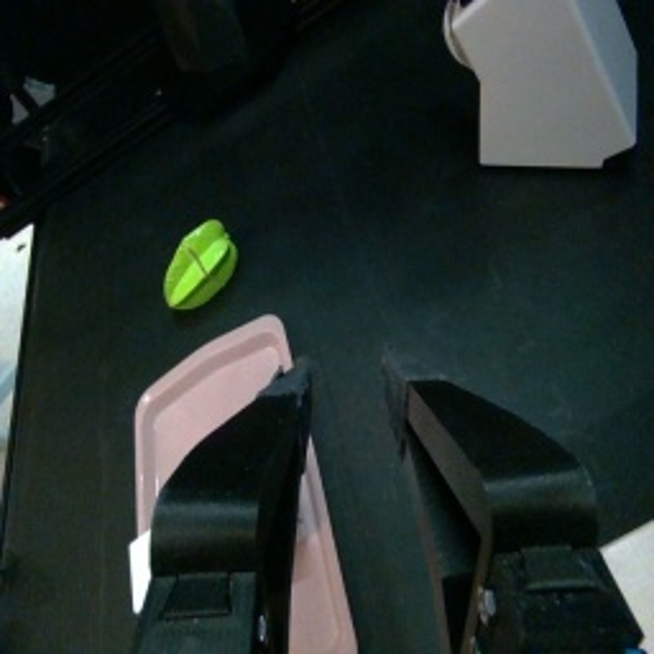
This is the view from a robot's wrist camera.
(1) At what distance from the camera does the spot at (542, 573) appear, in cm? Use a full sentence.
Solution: The camera is separated from the spot at (542, 573) by 7.0 cm.
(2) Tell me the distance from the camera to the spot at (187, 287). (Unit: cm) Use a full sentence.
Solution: The spot at (187, 287) appears at a camera distance of 36.3 cm.
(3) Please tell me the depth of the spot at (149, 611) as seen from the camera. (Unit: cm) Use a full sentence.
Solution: Measured from the camera, the spot at (149, 611) is 6.9 cm away.
